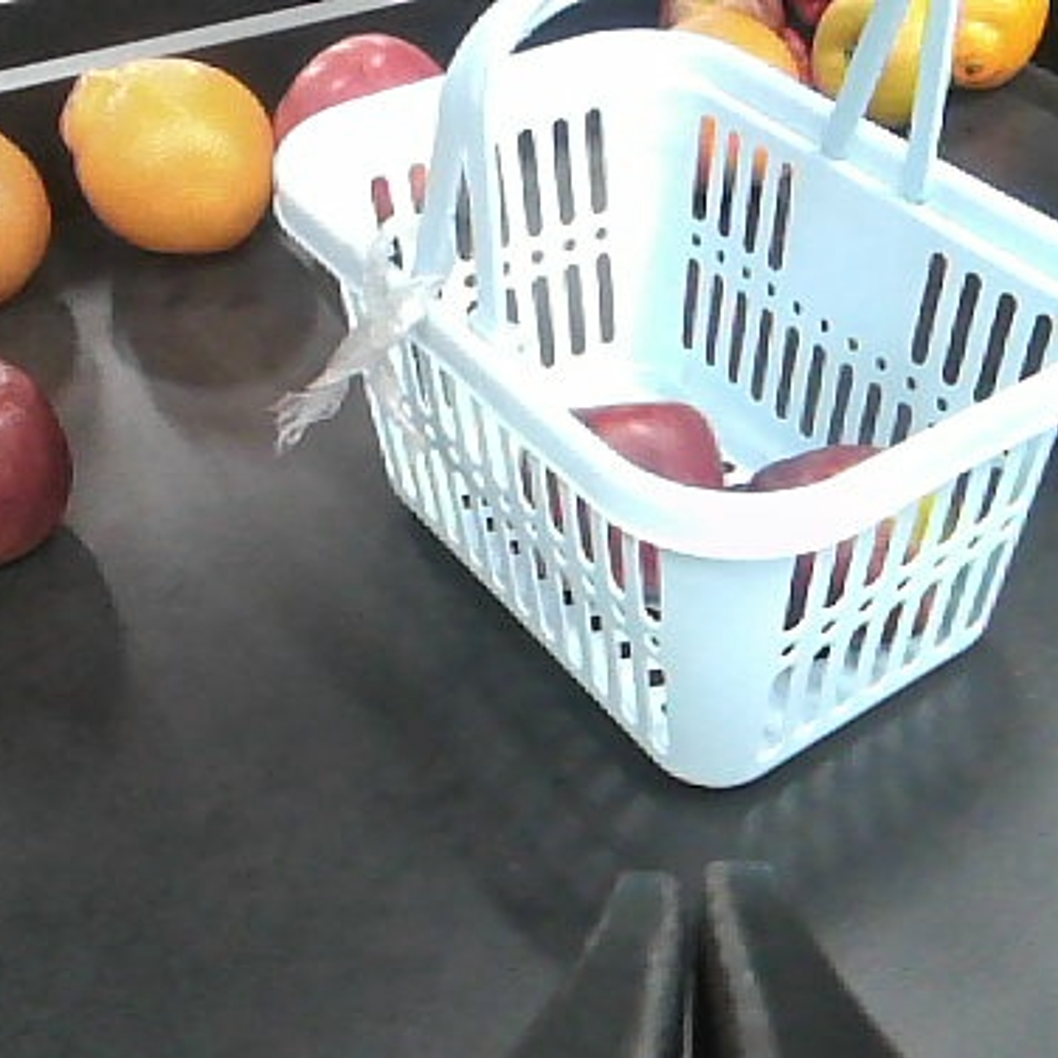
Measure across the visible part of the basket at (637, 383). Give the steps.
True size ≈ 23.5 cm
Edge pixels: (425, 522), (963, 172)
Apparent size = √((963 - 425)² + (522 - 172)²) = 642 px
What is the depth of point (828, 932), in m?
0.440
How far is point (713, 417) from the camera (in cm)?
61.3
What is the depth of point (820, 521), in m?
0.367
